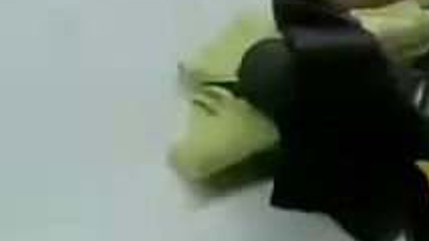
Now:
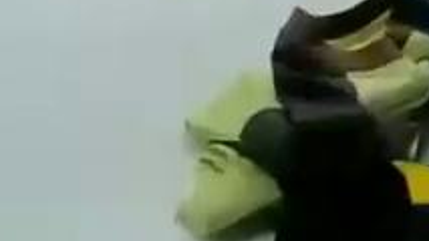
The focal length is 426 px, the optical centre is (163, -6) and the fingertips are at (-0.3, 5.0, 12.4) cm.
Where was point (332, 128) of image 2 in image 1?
[337, 56]
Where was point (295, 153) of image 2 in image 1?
[296, 83]
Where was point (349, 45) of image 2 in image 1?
out of view
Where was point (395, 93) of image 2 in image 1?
[400, 33]
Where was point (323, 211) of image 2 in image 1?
[324, 154]
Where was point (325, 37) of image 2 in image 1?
out of view
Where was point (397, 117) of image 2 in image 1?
[402, 60]
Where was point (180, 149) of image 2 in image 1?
[172, 91]
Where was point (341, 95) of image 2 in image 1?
[346, 24]
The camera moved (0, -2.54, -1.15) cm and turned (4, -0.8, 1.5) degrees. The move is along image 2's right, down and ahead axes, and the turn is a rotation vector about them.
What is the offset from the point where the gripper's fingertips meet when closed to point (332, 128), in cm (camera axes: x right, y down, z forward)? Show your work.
In image 1: (337, 56)
Lens distortion: too large to triangulate
Depth ~ 17.5 cm
Right of the camera ~ 7.7 cm
Down from the camera ~ 6.1 cm
From the fingertips = (right, down, depth) - fingertips = (7.7, 6.1, 17.5) - (-0.3, 5.0, 12.4) = (8.0, 1.1, 5.1) cm
Between the fingers? no
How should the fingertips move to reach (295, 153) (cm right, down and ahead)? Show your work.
In image 1: (296, 83)
Lens distortion: too large to triangulate
Depth ~ 18.6 cm
Right of the camera ~ 6.3 cm
Down from the camera ~ 7.6 cm
From the fingertips = (right, down, depth) - fingertips = (6.3, 7.6, 18.6) - (-0.3, 5.0, 12.4) = (6.6, 2.6, 6.2) cm
Between the fingers? no
